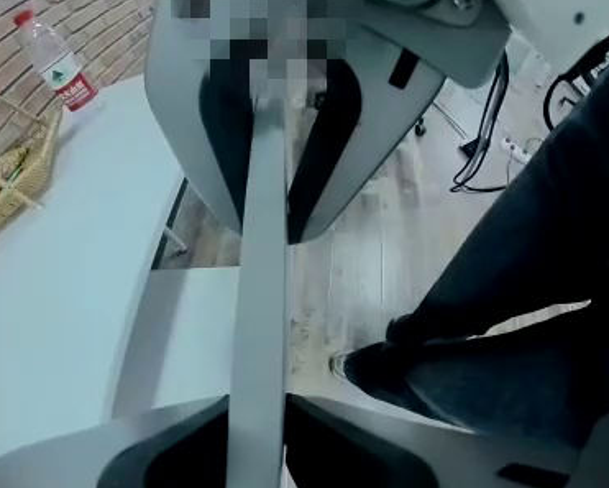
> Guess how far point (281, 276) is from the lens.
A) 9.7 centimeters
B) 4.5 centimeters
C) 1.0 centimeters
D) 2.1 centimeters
A
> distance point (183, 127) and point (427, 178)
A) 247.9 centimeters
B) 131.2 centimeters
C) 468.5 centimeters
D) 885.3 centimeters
B
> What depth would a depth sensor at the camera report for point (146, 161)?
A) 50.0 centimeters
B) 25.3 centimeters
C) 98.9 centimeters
B
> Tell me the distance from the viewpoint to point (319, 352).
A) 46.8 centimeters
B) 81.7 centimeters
B
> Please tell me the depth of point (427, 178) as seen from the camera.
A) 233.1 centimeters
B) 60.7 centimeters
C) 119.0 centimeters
C
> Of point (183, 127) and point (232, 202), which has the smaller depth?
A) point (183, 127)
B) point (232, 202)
A
